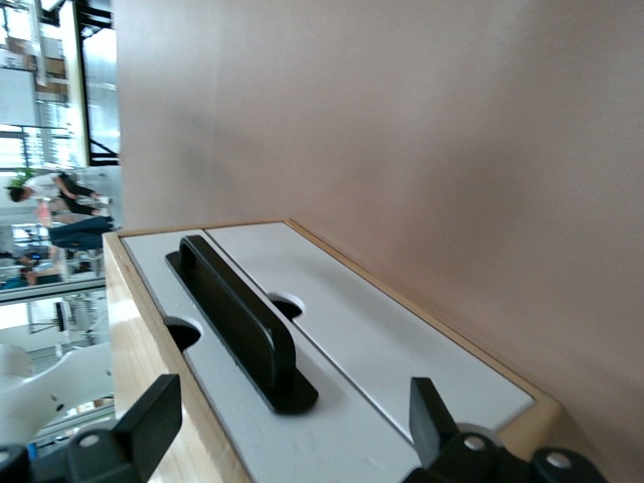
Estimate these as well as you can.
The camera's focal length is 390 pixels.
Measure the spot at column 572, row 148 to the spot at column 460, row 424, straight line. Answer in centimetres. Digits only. 17.6
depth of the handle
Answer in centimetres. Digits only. 25.2
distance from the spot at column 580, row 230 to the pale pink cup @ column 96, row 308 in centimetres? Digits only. Not in the image
